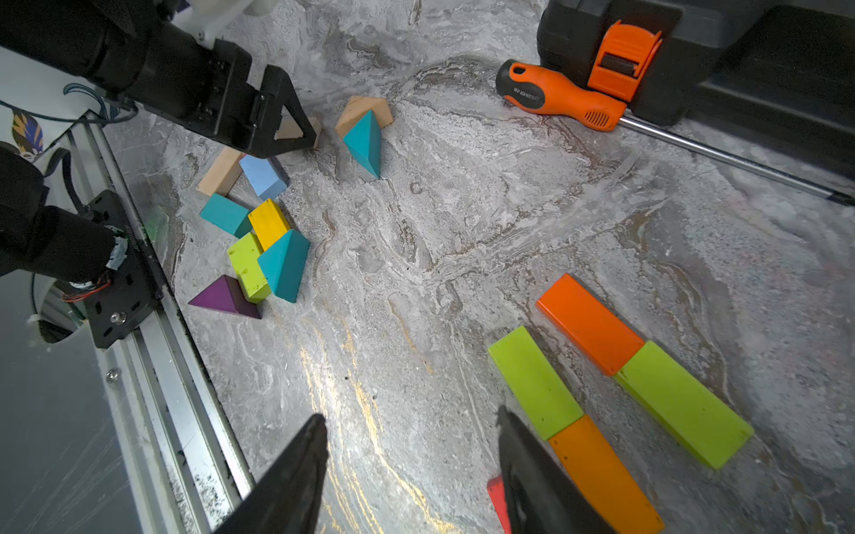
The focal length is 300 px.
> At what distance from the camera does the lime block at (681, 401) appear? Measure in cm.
17.1 cm
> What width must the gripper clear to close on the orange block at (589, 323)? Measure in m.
0.031 m
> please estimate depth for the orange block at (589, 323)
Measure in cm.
19.6 cm
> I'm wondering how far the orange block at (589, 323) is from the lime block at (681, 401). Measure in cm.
5.9 cm
